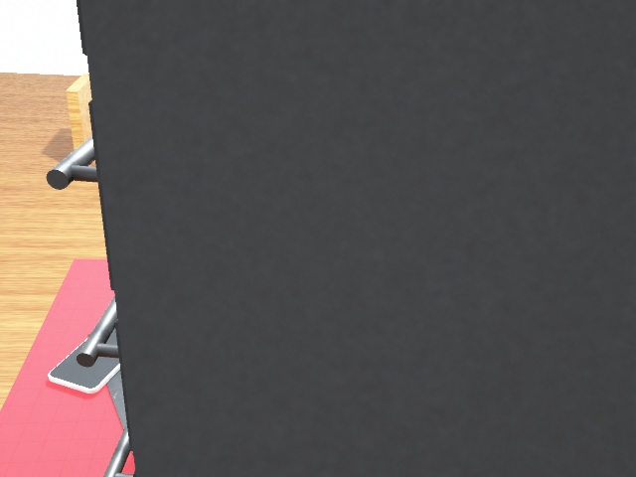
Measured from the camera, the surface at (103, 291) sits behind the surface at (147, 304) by 653 mm.
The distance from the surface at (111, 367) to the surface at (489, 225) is 641 mm.
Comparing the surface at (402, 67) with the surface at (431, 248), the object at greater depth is the surface at (431, 248).
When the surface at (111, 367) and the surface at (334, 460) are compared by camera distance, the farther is the surface at (111, 367).
